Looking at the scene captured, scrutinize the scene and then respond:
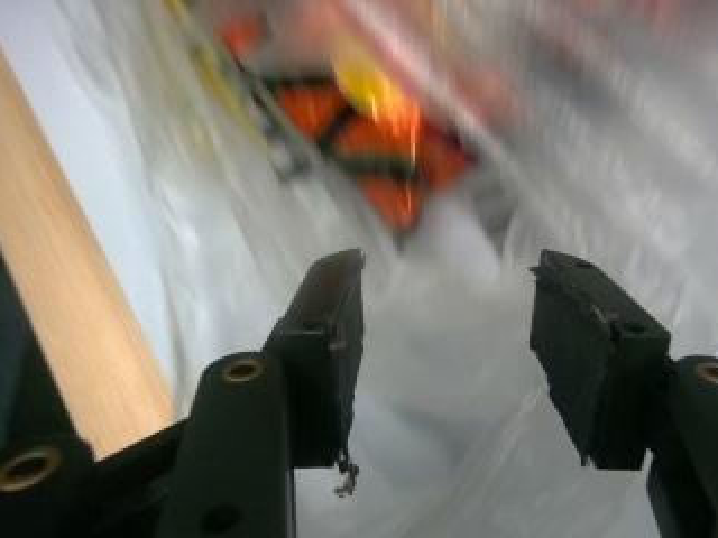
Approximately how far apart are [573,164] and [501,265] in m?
0.06

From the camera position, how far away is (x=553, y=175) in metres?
0.20

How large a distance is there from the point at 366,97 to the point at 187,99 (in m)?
0.08

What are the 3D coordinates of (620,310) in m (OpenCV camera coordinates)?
(0.042, 0.007, 0.075)

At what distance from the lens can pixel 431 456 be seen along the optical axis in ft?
0.51

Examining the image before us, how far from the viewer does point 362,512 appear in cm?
14.9

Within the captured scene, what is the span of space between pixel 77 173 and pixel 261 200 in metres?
0.07

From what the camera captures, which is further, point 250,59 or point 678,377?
point 250,59

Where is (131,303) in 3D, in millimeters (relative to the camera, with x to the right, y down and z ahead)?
(-80, 12, 181)

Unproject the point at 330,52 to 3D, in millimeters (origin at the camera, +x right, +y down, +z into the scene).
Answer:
(-12, -97, 219)

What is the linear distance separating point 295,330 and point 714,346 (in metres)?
0.17

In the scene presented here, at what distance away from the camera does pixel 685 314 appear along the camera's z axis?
0.17 meters

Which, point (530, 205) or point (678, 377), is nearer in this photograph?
point (678, 377)

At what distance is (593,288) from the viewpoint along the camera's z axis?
82mm

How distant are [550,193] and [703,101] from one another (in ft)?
0.31

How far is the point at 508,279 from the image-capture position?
17.9cm

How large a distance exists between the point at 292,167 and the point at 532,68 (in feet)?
0.40

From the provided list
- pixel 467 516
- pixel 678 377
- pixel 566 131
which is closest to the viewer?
pixel 678 377

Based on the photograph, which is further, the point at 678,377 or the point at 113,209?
the point at 113,209

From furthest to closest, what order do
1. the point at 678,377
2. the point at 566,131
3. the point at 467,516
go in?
1. the point at 566,131
2. the point at 467,516
3. the point at 678,377

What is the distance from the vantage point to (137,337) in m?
0.18

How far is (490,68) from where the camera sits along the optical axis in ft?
0.72

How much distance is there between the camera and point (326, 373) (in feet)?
0.25
